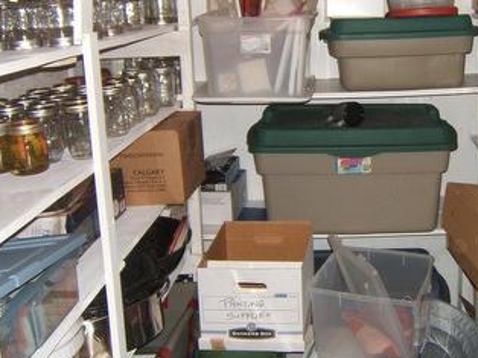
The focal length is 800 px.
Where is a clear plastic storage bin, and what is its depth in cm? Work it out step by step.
Pixel: (256, 55)
Edge pixels: (203, 51), (306, 60)
Apparent size = √((306 - 203)² + (60 - 51)²) = 103 px
Physical size ≈ 33.6 cm
Depth = focal length · physical size / apparent size = 800 · 33.6 / 103 = 261.0 cm
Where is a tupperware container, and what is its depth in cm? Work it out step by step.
Pixel: (353, 165)
Edge pixels: (254, 159), (445, 169)
Apparent size = √((445 - 254)² + (169 - 159)²) = 191 px
Physical size ≈ 63.5 cm
Depth = focal length · physical size / apparent size = 800 · 63.5 / 191 = 266.0 cm
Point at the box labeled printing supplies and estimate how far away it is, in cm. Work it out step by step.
Pixel: (256, 287)
Edge pixels: (238, 349), (276, 221)
Apparent size = √((276 - 238)² + (349 - 221)²) = 134 px
Physical size ≈ 40.7 cm
Depth = focal length · physical size / apparent size = 800 · 40.7 / 134 = 243.0 cm
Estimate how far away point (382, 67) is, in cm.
263.7
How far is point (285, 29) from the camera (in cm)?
253.5
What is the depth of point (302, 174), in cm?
264.5
